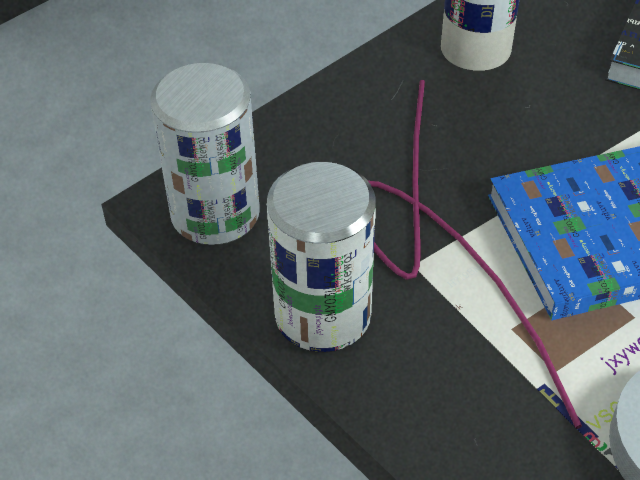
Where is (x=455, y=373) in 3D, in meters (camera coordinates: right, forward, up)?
(0.089, 0.722, -0.088)

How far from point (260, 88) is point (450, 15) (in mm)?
1325

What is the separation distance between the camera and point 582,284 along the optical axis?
743 mm

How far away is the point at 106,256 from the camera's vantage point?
191.5 centimetres

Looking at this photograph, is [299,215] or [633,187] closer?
[299,215]

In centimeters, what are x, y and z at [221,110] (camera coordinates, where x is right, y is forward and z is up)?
(-6.4, 70.9, 8.4)

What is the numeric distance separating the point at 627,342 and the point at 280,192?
0.26 m

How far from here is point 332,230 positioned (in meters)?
0.64

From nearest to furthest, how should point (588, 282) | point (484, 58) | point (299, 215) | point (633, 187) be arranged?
point (299, 215)
point (588, 282)
point (633, 187)
point (484, 58)

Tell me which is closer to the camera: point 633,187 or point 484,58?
point 633,187

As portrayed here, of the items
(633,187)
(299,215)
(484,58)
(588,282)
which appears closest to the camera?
(299,215)

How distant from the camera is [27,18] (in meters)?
2.34

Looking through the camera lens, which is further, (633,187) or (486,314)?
(633,187)

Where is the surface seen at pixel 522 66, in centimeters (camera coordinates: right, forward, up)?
(17.0, 91.7, 14.5)

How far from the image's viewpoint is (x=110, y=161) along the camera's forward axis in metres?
2.06

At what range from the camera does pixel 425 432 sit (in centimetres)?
69.3

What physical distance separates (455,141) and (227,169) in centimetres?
21.2

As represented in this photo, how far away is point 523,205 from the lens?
0.79 m

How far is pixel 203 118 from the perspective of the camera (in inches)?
27.73

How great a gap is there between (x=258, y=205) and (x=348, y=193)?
0.504 feet

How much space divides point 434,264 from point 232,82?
193 millimetres

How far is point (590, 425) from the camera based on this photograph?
2.278 feet

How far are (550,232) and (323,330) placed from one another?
0.18m
